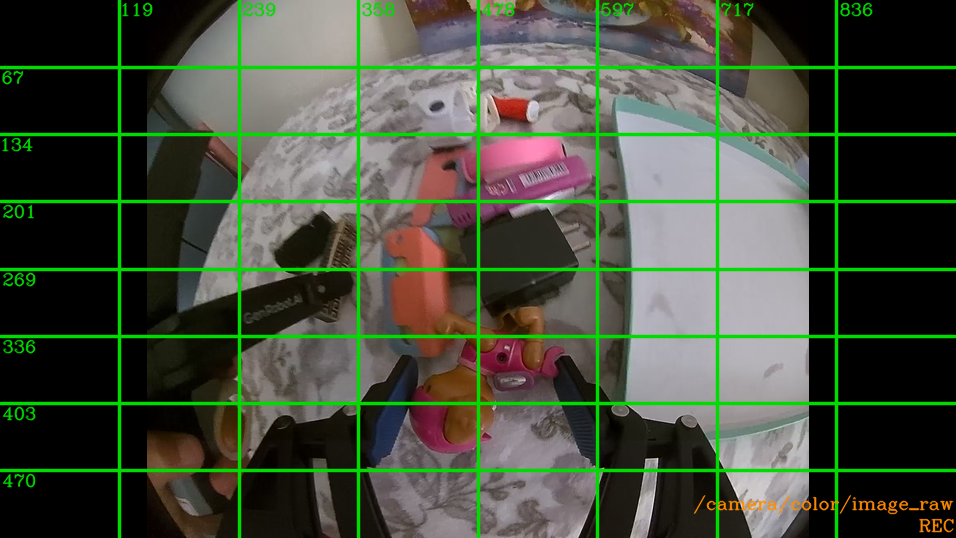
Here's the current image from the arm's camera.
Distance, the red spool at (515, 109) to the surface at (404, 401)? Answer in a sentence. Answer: My estimate is 22.5cm.
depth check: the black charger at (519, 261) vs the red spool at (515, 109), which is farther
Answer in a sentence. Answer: That's the red spool.
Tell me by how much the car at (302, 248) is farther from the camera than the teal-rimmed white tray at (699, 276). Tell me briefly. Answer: Close to 6.7cm.
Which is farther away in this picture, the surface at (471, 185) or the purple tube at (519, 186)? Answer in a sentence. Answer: I'd go with the surface at (471, 185).
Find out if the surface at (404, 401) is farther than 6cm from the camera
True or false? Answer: true
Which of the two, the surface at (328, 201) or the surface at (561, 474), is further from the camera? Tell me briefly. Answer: The surface at (328, 201), by depth.
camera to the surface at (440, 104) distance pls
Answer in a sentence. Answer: It's roughly 12.9cm from the lens.
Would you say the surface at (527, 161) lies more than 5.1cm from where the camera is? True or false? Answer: true
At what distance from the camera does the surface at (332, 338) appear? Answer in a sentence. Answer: Its depth is about 16.8cm.
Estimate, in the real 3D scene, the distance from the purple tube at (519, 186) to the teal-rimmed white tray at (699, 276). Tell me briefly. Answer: About 12.6cm apart.
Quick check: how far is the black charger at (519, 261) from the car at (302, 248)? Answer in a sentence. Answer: I get 19.1cm.
